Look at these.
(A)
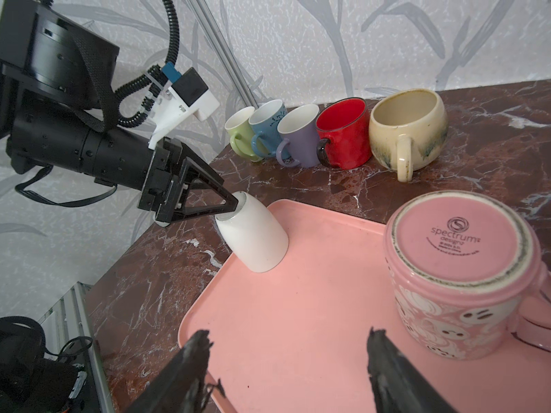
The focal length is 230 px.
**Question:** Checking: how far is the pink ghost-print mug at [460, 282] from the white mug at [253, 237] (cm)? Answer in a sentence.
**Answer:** My estimate is 23.6 centimetres.

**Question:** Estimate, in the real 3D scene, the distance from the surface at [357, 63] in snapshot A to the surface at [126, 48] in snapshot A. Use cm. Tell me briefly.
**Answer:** Somewhere around 57.8 centimetres.

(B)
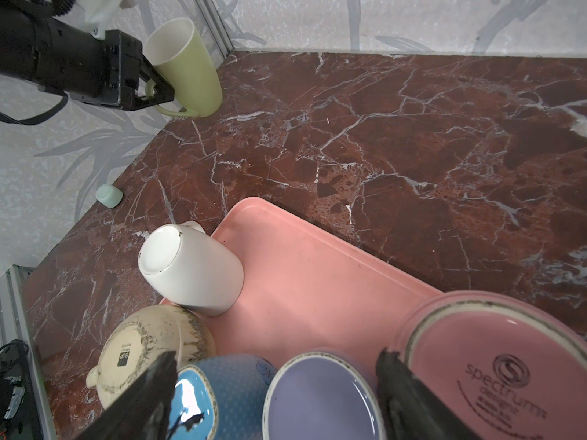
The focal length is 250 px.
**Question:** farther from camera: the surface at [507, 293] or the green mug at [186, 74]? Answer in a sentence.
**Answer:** The green mug at [186, 74] is the farther one.

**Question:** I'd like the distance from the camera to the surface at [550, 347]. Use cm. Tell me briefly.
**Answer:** 11.5 centimetres, roughly.

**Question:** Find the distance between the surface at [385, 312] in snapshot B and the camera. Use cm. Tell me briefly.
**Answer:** Maybe 24.6 centimetres.

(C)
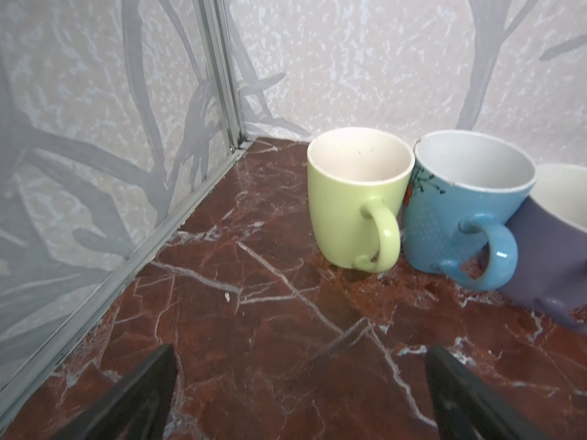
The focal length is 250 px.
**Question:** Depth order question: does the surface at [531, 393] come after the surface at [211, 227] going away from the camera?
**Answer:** No.

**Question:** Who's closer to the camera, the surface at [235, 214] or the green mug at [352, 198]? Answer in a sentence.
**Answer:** I'd say the green mug at [352, 198].

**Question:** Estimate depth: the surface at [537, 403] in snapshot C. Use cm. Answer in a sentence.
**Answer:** The surface at [537, 403] in snapshot C sits about 15.8 centimetres away.

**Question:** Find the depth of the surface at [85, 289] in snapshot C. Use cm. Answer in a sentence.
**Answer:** That's 28.7 centimetres.

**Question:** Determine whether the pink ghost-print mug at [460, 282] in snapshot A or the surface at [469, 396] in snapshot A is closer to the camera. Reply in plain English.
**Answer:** The pink ghost-print mug at [460, 282] in snapshot A, by the look of it.

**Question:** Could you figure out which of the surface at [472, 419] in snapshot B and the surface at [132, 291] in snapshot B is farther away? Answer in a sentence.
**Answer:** The surface at [132, 291] in snapshot B is more distant.

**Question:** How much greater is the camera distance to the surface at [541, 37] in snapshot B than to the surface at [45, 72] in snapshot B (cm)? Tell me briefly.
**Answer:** By about 14.8 centimetres.

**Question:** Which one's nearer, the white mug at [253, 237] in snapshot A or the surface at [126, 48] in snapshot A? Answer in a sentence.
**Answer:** That would be the white mug at [253, 237] in snapshot A.

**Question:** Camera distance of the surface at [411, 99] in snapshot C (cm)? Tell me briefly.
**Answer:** Close to 37.1 centimetres.

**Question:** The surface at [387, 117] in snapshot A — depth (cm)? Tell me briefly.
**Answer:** 35.2 centimetres or so.

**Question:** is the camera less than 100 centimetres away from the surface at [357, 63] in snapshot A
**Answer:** Yes.

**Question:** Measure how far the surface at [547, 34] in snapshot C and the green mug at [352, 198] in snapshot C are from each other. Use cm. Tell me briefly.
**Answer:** roughly 35.0 centimetres

